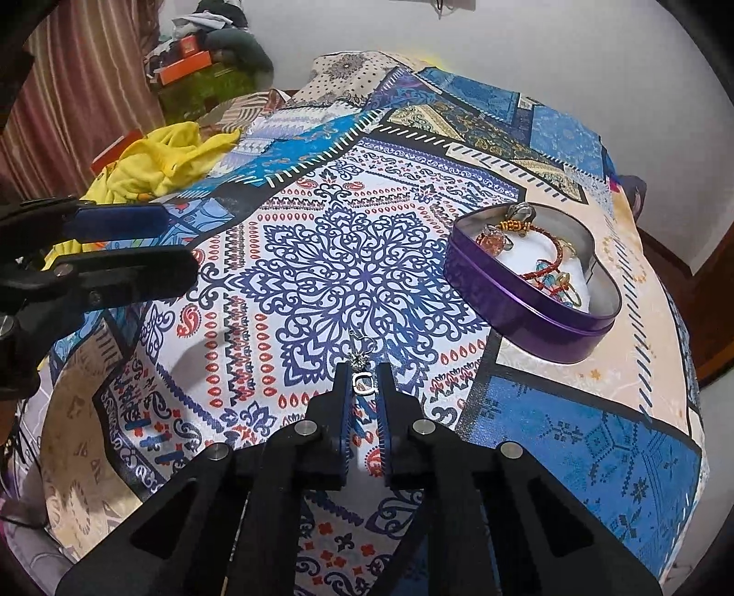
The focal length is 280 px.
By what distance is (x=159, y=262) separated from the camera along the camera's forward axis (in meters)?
0.075

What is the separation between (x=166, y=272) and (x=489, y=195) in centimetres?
23.8

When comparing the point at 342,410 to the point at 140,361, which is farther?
the point at 140,361

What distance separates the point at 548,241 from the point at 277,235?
17.5 cm

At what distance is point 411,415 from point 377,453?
0.093 feet

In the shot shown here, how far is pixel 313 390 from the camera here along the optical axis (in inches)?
4.73

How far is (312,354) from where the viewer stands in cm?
13.0

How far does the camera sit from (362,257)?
16.9 cm

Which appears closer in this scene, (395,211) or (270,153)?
(395,211)

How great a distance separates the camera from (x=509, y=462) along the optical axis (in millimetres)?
61

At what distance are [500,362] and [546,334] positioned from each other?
0.026 m

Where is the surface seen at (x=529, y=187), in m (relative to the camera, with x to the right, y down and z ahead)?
(0.166, -0.112, 0.220)

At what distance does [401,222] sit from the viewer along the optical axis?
19.0cm

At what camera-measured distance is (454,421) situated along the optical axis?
106 mm

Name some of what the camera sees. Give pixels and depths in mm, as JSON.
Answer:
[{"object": "small silver earring", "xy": [364, 372], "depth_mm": 124}, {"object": "patterned bedspread", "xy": [358, 257], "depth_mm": 169}, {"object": "purple heart-shaped tin", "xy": [528, 312], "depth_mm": 111}]

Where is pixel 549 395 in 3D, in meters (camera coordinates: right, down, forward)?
(0.089, 0.043, 0.104)

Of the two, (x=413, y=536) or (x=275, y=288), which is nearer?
(x=413, y=536)

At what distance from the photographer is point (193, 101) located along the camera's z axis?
1.035 metres
